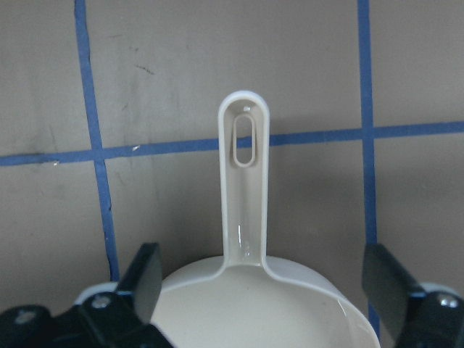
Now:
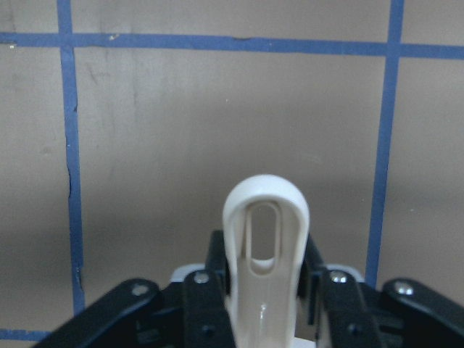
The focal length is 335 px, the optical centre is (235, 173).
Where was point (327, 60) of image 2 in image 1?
[312, 148]
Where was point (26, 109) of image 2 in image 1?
[71, 212]
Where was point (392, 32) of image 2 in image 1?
[365, 119]
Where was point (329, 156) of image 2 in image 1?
[324, 227]
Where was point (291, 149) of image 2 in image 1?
[290, 224]
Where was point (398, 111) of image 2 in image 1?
[379, 183]
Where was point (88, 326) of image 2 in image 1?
on the gripper
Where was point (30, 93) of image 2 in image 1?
[73, 199]
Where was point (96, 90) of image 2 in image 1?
[125, 191]
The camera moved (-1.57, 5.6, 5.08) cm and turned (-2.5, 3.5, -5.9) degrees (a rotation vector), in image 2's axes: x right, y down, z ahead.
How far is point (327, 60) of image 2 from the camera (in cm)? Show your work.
Match in image 1: (312, 148)
Lens distortion: small
Corrected for the turn = (312, 148) rotated by (2.5, -3.5, 5.9) degrees = (294, 141)
Shift in y = 141 - 60 = 81 px
Pixels from centre = 141 - 173 = -32 px
Depth = (focal length * move down - pixels from centre * move ahead) / shift = (335 * 5.6 - (-32) * 5.08) / 81 = (1876 - (-162.56)) / 81 = 2038.56 / 81 = 25.2 cm
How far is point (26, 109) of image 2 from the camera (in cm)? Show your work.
Match in image 1: (71, 212)
Lens distortion: small
Corrected for the turn = (71, 212) rotated by (2.5, -3.5, 5.9) degrees = (43, 180)
Shift in y = 180 - 109 = 71 px
Pixels from centre = 180 - 173 = 7 px
Depth = (focal length * move down - pixels from centre * move ahead) / shift = (335 * 5.6 - 7 * 5.08) / 71 = (1876 - 35.56) / 71 = 1840.44 / 71 = 25.9 cm
